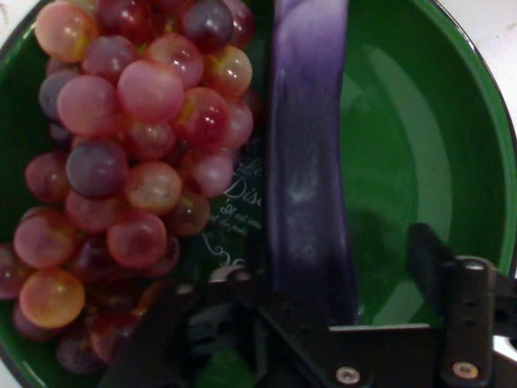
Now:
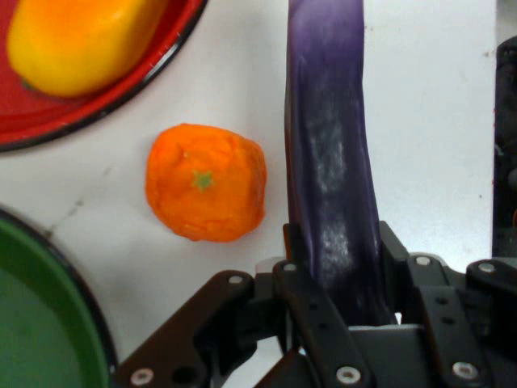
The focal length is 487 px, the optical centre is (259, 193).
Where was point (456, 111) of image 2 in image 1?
out of view
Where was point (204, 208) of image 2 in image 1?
out of view
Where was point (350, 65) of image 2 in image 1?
moved
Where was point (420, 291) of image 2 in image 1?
on the gripper
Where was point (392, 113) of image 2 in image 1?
out of view
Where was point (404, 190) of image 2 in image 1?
out of view
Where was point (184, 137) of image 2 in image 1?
out of view
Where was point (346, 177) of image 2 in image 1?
moved
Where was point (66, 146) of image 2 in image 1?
out of view
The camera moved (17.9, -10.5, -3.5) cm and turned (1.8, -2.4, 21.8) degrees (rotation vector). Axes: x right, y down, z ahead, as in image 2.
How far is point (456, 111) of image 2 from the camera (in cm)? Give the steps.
In image 1: out of view, so can't triangulate
Depth by eye: about 28.2 cm
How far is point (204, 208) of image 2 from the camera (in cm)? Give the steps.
In image 1: out of view, so can't triangulate
Depth by eye: about 22.4 cm
